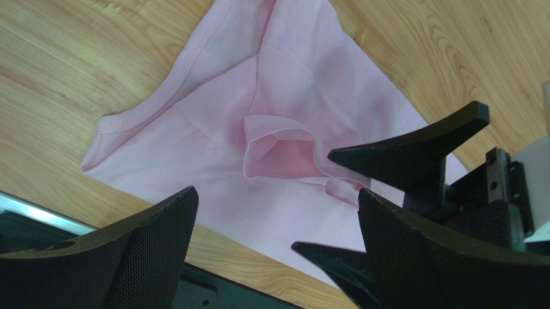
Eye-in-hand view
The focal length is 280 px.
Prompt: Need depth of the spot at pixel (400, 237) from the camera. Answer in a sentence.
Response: Judging by eye, the spot at pixel (400, 237) is 0.096 metres from the camera.

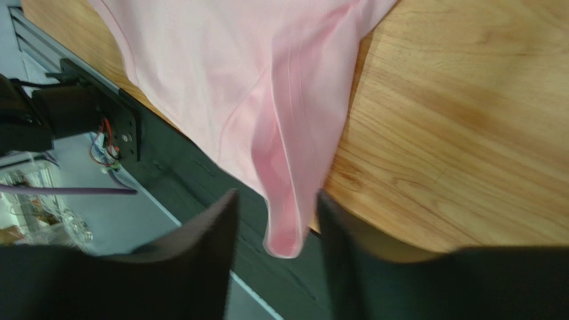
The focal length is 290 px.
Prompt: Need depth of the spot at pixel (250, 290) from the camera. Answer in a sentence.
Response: Judging by eye, the spot at pixel (250, 290) is 0.307 metres from the camera.

